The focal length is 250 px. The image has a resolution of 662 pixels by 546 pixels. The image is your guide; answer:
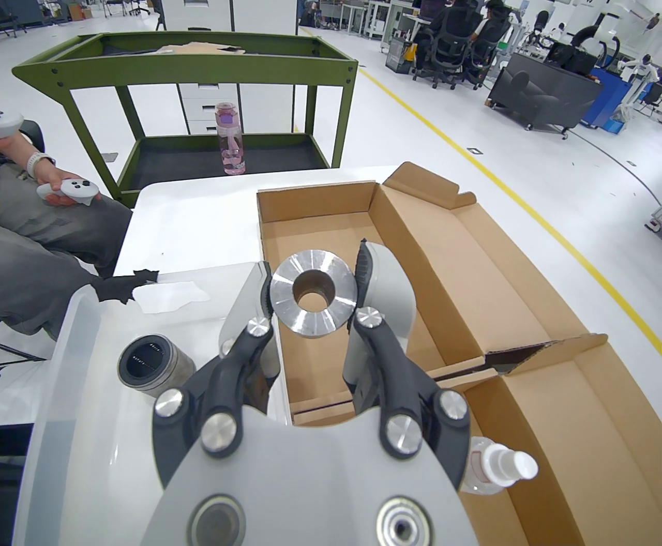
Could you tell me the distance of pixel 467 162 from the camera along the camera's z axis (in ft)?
6.430

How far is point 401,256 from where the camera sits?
387 millimetres

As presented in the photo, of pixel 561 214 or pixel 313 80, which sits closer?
pixel 313 80

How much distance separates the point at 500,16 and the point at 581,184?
273.3 centimetres

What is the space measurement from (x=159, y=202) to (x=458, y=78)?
15.762ft

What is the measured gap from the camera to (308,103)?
3.123 feet

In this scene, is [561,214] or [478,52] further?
[478,52]

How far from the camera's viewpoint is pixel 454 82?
136.02 inches

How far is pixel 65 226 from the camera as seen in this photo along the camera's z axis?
0.549 m

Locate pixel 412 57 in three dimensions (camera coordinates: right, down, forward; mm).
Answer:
(1402, -3165, 3603)

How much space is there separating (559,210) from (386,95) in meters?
2.192

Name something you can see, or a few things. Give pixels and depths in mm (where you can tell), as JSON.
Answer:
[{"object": "bin", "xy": [65, 386], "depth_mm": 198}, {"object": "small white spray bottle", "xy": [490, 465], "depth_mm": 154}, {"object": "ring", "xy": [311, 325]}]

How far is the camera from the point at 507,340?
0.286 m

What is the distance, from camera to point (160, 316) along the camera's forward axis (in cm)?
30.2

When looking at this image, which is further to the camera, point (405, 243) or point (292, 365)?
point (405, 243)

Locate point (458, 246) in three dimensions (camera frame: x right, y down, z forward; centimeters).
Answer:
(22.7, -2.7, 40.4)

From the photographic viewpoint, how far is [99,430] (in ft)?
0.806

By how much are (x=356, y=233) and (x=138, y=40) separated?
2.942 ft
